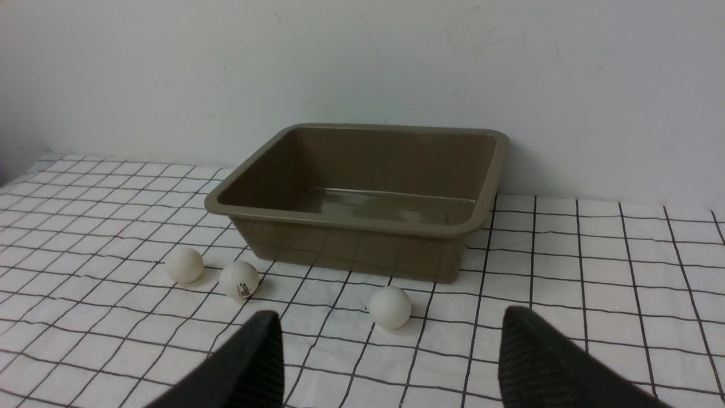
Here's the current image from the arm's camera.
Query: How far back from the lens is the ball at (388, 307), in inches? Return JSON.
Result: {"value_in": 18.5}
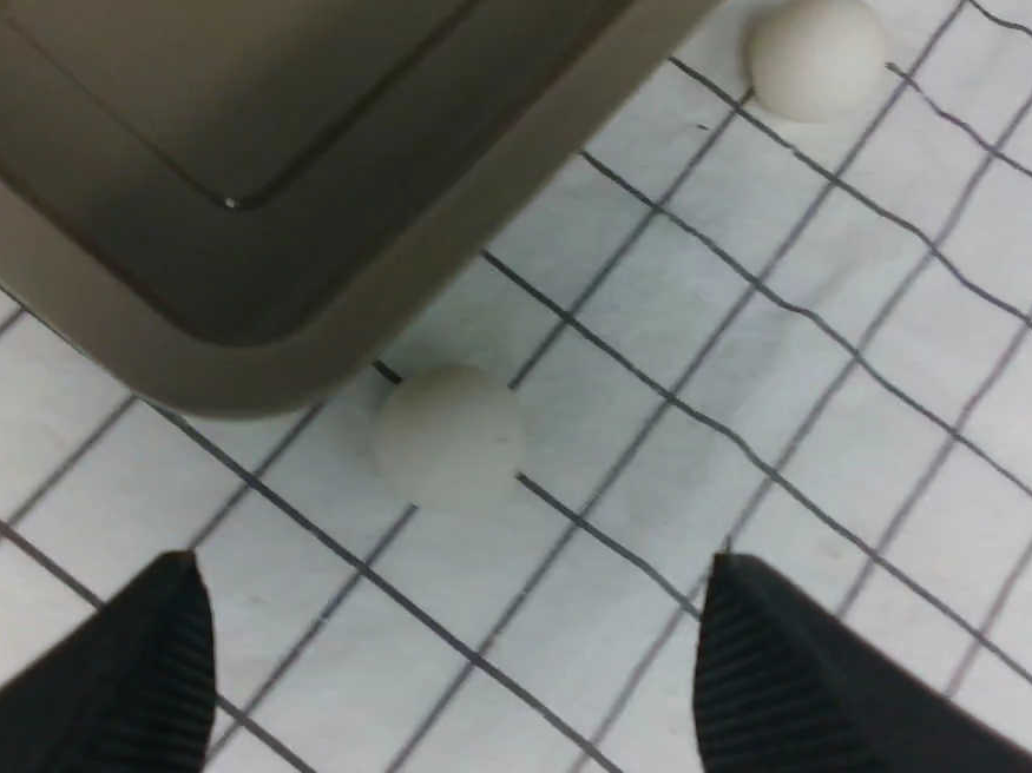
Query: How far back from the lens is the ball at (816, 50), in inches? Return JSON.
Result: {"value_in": 12.7}
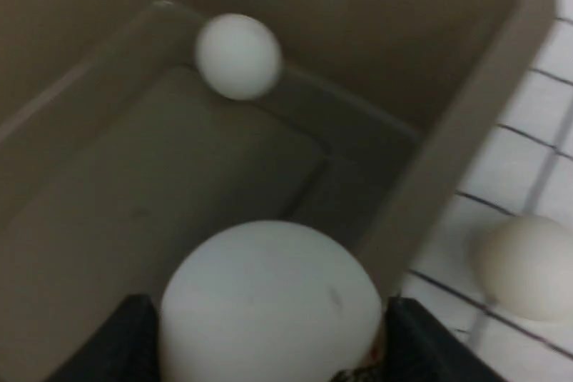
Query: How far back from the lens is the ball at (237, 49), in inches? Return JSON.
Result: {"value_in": 12.0}
